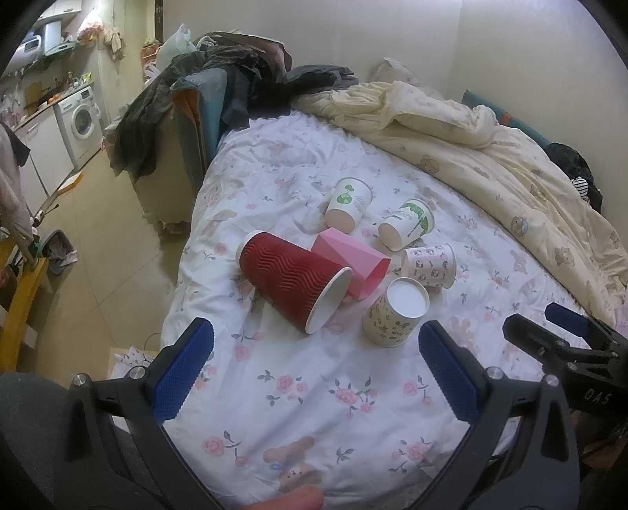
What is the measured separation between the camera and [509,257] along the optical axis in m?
0.394

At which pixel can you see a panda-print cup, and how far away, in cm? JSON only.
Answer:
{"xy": [432, 265], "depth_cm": 30.6}

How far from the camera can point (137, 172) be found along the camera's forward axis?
0.647 meters

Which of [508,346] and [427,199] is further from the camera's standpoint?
[427,199]

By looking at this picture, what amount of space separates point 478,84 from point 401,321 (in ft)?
6.199

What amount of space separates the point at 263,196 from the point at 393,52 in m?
1.621

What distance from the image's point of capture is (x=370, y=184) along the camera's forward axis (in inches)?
20.68

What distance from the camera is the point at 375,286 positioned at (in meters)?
0.325

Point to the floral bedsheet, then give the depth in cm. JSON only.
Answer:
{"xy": [314, 392], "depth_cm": 22.4}

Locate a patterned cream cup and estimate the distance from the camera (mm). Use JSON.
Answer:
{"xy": [395, 318], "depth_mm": 242}

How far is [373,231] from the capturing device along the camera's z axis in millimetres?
413

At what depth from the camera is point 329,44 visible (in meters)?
1.148

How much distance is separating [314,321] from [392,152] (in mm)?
544

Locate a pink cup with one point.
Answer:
[351,265]

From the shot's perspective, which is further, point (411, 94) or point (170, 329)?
point (411, 94)

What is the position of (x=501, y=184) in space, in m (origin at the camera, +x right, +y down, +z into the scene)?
(0.509, -0.183, 0.500)

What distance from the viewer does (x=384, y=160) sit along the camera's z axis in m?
0.607

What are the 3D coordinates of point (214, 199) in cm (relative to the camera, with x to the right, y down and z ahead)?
(-19.5, -10.1, 43.1)

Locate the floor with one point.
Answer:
[98,255]

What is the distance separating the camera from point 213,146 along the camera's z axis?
0.510 meters

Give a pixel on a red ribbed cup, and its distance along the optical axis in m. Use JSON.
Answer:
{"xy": [294, 281], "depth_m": 0.246}

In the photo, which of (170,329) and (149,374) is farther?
(170,329)

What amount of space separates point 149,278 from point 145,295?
0.081m
